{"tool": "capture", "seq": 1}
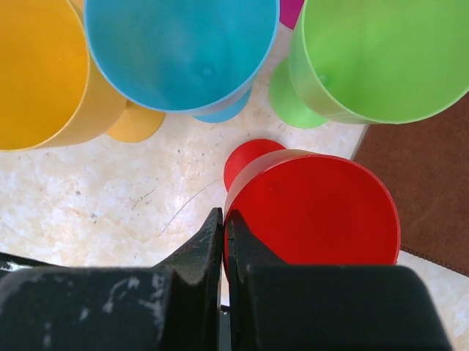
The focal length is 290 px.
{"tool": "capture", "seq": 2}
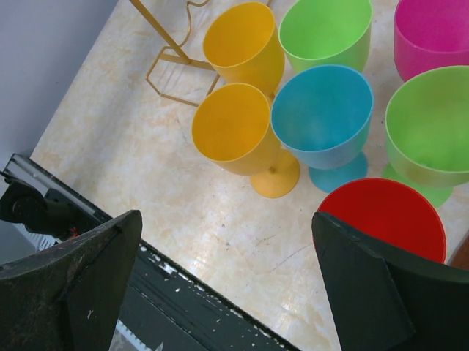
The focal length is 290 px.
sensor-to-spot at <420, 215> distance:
19.5 centimeters
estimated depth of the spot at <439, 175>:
19.7 centimeters
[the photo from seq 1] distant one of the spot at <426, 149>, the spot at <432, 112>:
the spot at <426, 149>
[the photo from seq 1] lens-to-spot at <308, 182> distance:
17.1 centimeters
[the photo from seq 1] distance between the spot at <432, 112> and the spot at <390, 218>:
4.9 centimeters
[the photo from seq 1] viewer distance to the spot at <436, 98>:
13.2 centimeters
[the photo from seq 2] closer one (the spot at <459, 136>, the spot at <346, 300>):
the spot at <346, 300>
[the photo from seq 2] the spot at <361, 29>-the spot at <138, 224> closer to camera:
the spot at <138, 224>
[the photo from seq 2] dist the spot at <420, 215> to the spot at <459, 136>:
11.6 centimeters
